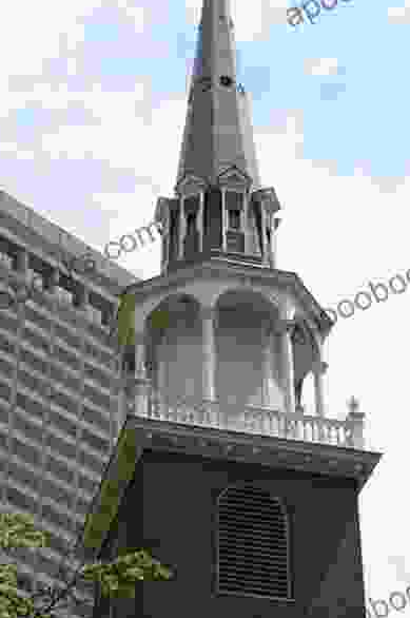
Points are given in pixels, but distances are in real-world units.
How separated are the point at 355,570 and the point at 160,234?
39.6 ft

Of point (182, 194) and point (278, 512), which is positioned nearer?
point (278, 512)

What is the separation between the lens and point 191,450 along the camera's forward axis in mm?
34825

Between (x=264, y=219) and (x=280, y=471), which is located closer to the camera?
(x=280, y=471)

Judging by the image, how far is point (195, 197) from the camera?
137ft

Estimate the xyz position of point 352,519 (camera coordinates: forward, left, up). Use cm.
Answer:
(3520, -337, -480)

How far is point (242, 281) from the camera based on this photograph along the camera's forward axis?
126ft

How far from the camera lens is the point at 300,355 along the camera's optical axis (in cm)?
4077

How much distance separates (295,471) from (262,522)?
157 cm

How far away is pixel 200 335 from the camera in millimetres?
38809

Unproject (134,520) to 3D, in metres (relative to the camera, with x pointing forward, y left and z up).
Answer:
(34.62, 1.58, -4.74)

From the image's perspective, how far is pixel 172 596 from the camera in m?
32.4

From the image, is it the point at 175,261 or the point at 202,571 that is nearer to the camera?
the point at 202,571

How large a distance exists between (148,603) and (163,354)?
8.80m

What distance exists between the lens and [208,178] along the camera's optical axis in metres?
41.8

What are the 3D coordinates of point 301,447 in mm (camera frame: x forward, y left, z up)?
(35240, -2213, -3163)

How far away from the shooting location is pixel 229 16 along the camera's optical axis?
46891 mm

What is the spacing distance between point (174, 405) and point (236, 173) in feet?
28.6

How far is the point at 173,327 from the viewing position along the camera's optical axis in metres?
39.8

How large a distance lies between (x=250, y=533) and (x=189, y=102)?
15415mm

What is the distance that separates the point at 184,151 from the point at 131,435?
1116cm
